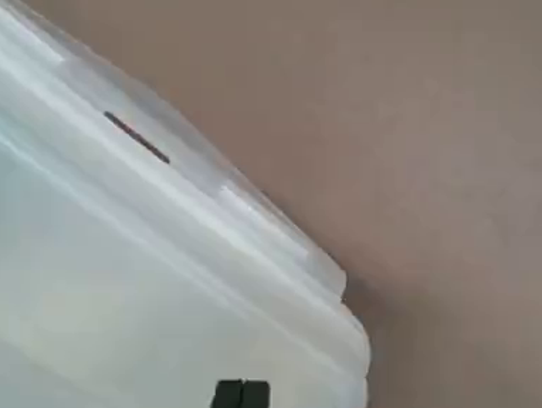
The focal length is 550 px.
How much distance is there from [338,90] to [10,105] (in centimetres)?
17.1

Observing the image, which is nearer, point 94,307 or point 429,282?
point 94,307

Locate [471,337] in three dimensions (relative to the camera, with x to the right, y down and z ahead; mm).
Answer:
(118, 78, 317)

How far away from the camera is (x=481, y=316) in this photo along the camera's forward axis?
0.315 m

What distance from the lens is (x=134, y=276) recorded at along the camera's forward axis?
14.8 cm

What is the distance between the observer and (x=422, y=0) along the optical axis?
0.273 meters

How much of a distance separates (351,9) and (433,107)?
0.065 m

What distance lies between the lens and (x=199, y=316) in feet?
0.499

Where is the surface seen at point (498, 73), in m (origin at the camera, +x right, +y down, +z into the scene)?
(0.117, -0.067, 0.285)

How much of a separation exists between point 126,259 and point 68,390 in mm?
47

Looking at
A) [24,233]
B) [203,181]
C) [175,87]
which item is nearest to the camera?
[24,233]

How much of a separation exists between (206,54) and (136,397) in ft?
0.547

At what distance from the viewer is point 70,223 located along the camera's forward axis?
0.143 m

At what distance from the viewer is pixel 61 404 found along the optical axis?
161 mm

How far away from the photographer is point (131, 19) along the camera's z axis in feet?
0.854

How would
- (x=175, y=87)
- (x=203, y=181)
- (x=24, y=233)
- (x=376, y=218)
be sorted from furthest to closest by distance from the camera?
(x=376, y=218)
(x=175, y=87)
(x=203, y=181)
(x=24, y=233)

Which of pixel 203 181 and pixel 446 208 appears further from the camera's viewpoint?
pixel 446 208

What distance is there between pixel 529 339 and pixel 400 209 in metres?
0.118

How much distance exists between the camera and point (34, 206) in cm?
14.1

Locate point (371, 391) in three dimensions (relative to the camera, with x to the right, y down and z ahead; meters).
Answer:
(0.059, 0.110, 0.317)

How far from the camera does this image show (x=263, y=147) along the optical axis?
11.02 inches

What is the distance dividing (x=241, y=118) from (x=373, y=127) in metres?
0.068

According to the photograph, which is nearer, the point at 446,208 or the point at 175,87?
the point at 175,87
